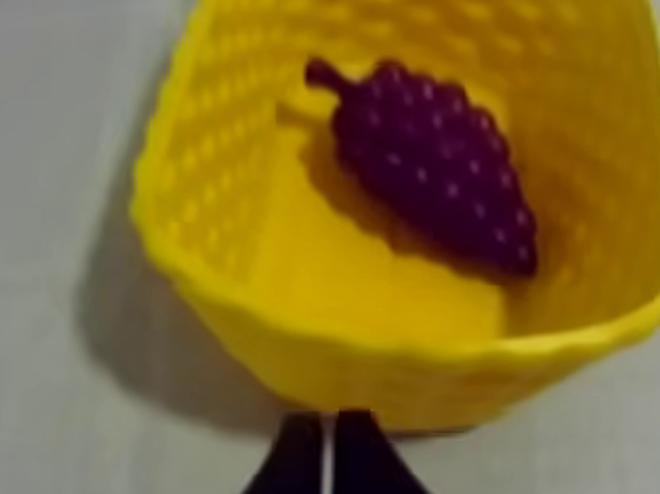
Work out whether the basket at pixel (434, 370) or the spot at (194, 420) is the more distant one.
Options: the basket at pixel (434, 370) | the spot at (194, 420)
the spot at (194, 420)
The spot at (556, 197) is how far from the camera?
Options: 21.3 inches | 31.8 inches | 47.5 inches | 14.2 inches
14.2 inches
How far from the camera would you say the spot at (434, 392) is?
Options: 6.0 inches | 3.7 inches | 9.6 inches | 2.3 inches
9.6 inches
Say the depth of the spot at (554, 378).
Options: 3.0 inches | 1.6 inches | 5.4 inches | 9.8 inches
9.8 inches
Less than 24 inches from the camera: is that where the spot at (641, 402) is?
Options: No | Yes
Yes
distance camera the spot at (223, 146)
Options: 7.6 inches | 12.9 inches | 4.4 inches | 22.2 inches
12.9 inches
